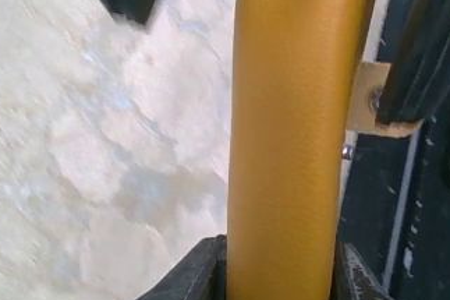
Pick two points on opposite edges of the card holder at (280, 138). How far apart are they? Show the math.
True size ≈ 2.0 cm
Opposite edges: (230, 153), (342, 164)
Size in the image = sqrt((342 - 230)^2 + (164 - 153)^2) = 113 px
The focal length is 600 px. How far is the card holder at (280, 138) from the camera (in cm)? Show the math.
Distance = focal length * true size / size in the image = 600 * 2.0 / 113 = 10.6 cm
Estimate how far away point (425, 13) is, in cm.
8.9
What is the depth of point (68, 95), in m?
0.262
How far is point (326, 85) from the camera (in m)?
0.098
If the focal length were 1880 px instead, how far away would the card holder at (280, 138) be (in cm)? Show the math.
Distance = focal length * true size / size in the image = 1880 * 2.0 / 113 = 33.3 cm
